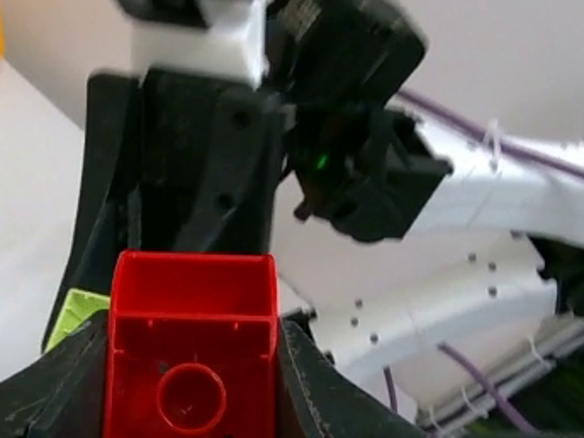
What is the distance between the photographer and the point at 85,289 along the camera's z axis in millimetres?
263

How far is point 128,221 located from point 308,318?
30.7cm

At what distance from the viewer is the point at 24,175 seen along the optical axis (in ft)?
2.285

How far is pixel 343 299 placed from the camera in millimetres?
884

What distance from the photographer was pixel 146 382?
127mm

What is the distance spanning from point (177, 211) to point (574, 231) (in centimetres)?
31.8

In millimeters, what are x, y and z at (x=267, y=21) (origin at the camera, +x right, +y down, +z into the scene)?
(-13, -98, 339)

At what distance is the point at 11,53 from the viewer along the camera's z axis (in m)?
0.876

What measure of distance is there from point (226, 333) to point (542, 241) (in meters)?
0.467

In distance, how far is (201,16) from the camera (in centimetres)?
26.3

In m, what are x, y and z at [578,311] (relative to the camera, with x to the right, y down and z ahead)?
(0.222, 0.073, 0.542)

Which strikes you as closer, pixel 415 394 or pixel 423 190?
pixel 423 190

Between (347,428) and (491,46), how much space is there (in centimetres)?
69.7

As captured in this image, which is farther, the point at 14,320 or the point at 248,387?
the point at 14,320

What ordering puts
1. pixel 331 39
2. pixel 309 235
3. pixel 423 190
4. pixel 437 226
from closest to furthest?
pixel 331 39
pixel 423 190
pixel 437 226
pixel 309 235

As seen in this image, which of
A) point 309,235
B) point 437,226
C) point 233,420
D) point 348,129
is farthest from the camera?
point 309,235

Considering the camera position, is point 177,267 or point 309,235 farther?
point 309,235

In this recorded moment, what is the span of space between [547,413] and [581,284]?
3.486 m

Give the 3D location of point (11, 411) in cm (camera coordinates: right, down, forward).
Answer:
(-3.7, 2.5, 8.3)

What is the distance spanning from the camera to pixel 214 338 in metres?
0.130

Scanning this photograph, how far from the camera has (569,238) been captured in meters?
0.499

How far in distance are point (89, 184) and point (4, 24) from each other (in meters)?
0.706

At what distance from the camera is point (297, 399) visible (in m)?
0.097
